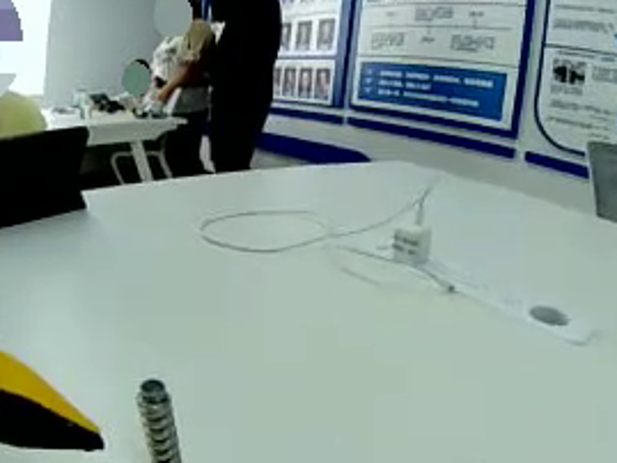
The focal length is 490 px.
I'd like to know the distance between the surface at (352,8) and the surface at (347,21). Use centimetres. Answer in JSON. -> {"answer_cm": 10}
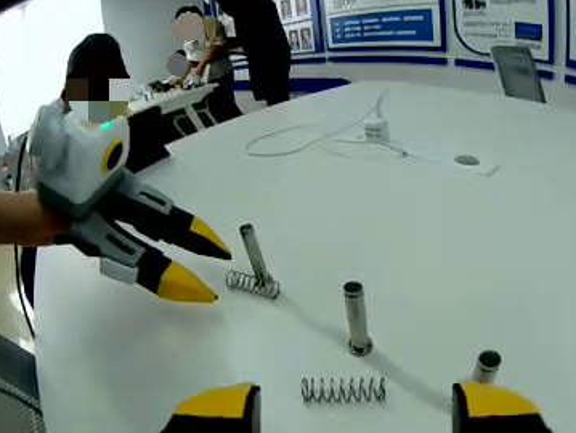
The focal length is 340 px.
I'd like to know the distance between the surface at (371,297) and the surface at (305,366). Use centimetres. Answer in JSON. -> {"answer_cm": 8}
